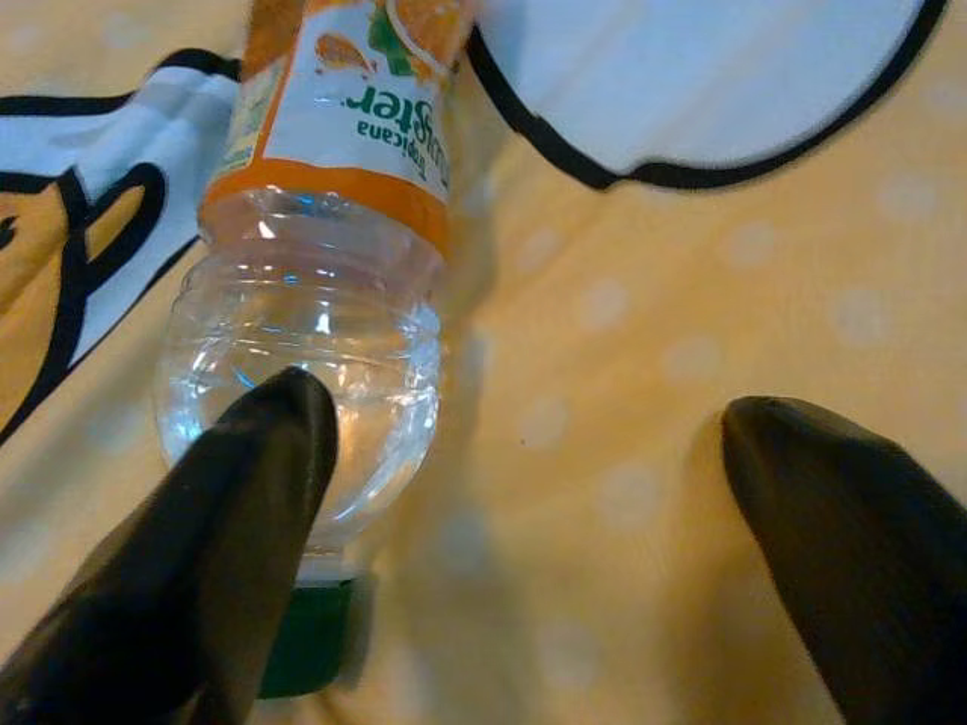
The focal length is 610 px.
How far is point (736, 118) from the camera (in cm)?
13.8
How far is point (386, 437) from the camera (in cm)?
11.4
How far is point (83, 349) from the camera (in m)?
0.14
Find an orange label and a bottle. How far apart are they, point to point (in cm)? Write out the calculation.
Orange label: at (334, 114), depth ≈ 12.0 cm
Bottle: at (324, 210), depth ≈ 11.5 cm
Gap in the image plane ≈ 2.0 cm
Depth gap = 12.0 − 11.5 = 0.5 cm
Distance = √(gap in the image plane² + depth gap²) = √(2.0² + 0.5²) = 2.1 cm
